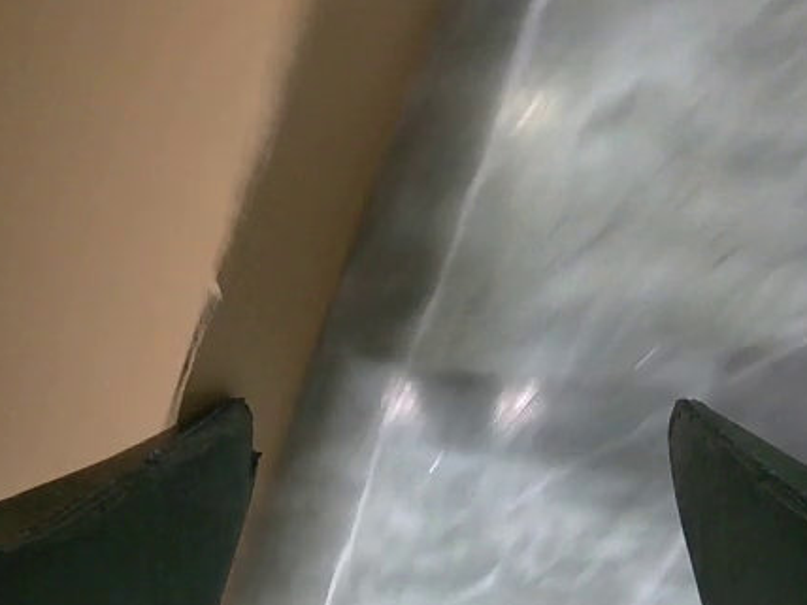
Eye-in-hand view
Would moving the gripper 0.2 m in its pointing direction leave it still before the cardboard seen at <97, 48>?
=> No
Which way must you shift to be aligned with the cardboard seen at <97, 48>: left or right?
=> Easy: left.
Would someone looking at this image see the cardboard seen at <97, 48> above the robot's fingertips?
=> Yes.
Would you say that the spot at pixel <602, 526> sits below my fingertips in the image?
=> Yes.
